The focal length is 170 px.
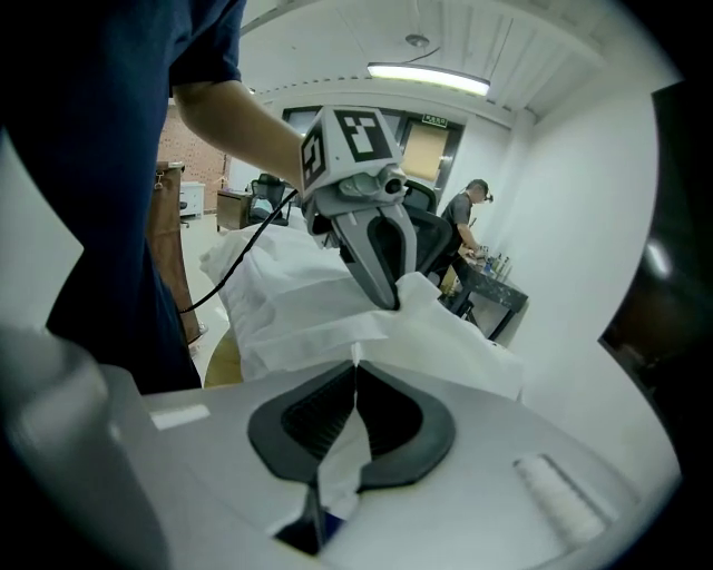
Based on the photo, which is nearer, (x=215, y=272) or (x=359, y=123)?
(x=359, y=123)

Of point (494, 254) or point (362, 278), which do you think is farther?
point (494, 254)

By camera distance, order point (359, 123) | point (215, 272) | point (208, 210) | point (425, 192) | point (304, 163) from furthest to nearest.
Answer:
point (208, 210) → point (425, 192) → point (215, 272) → point (304, 163) → point (359, 123)

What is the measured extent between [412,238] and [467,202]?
5.036ft

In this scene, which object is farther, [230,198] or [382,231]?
[230,198]

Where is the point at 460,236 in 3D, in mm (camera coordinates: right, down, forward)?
(918, -372, 1338)

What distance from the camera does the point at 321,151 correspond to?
0.113 metres

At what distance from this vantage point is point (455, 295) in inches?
69.96

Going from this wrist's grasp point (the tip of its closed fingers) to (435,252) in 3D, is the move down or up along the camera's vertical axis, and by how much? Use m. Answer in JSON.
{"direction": "up", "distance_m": 0.169}

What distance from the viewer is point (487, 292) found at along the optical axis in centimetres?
101.8

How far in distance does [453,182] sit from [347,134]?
8.387ft

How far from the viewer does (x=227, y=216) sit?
2177 millimetres

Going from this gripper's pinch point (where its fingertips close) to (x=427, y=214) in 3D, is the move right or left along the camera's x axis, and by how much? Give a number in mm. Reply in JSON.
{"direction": "right", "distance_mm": 293}

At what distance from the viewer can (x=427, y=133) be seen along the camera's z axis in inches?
79.52

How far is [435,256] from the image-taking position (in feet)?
2.355

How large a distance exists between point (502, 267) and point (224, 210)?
149.40 inches

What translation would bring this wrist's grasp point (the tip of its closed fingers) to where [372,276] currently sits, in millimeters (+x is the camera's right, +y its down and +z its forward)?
(20, -54, 37)

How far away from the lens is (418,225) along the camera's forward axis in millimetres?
686

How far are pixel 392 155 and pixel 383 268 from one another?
11.0 cm

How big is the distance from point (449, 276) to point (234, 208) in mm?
3101

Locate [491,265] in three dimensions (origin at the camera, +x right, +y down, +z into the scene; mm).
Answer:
(1420, -134, 1496)

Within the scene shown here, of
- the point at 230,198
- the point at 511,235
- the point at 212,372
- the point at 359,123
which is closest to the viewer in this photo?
the point at 359,123

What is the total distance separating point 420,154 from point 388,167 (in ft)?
9.614

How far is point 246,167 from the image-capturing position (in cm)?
291.2

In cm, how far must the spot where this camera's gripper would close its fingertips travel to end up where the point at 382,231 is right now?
13.8

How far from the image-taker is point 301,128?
2.621m

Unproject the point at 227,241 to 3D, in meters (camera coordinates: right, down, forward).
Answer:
(-0.274, -0.078, 0.297)
